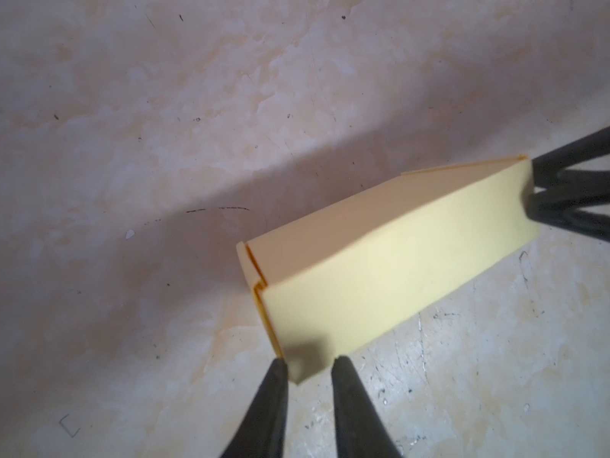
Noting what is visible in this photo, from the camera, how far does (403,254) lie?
0.363 ft

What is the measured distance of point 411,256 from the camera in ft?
0.37

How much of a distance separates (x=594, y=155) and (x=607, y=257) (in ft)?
0.79

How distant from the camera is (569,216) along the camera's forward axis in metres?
0.12

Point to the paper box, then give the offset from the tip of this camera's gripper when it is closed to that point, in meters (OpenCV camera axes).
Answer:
(395, 257), offset (0.037, -0.038, 0.014)

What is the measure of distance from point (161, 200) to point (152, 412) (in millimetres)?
138

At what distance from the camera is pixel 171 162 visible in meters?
0.21

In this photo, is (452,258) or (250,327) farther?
(250,327)

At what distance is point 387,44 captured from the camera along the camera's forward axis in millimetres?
268

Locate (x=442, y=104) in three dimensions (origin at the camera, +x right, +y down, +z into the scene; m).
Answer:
(0.145, -0.123, 0.266)

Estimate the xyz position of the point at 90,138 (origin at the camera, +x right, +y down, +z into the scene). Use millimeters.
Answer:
(-164, -65, 200)

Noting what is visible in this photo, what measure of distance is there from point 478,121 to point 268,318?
0.979 ft

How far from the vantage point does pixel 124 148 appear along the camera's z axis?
20.3cm

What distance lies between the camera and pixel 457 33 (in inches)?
11.42

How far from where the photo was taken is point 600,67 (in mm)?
324

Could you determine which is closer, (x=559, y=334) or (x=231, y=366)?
(x=231, y=366)

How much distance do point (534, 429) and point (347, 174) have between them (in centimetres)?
25.9
